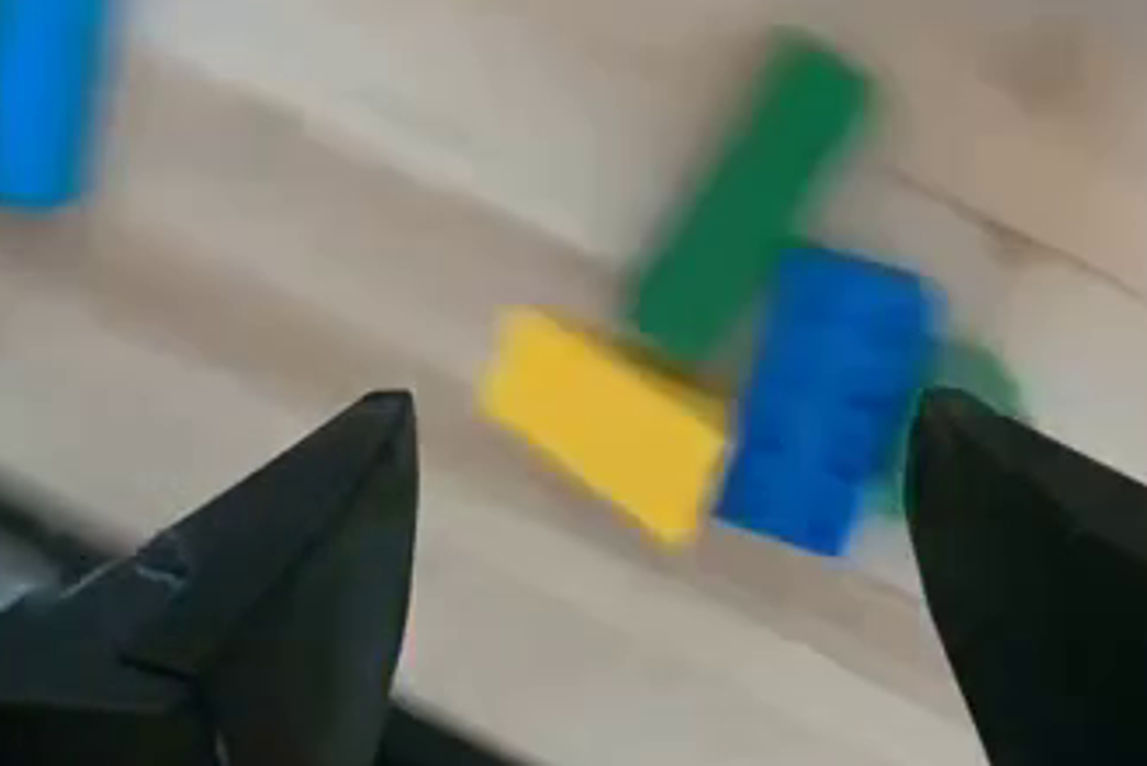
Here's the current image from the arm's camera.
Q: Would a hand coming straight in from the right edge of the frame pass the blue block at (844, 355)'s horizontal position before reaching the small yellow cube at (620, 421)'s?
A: yes
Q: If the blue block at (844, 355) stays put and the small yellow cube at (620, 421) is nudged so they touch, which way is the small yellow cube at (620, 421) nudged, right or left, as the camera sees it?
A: right
